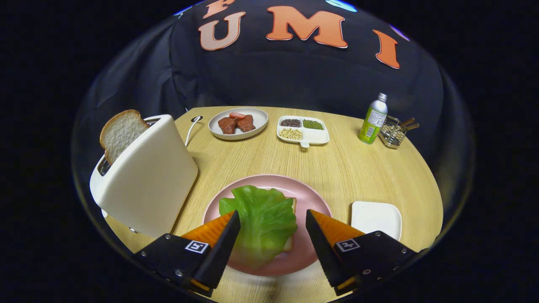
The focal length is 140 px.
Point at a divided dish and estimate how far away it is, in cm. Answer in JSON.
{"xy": [303, 130], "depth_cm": 40.6}
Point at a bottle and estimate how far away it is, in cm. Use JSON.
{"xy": [373, 120], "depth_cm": 33.0}
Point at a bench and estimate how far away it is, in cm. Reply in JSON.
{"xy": [337, 168], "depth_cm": 30.9}
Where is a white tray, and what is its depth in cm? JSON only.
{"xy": [376, 216], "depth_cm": 19.0}
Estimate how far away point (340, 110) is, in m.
0.61
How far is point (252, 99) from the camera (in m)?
0.69
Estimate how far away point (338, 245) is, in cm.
6.3
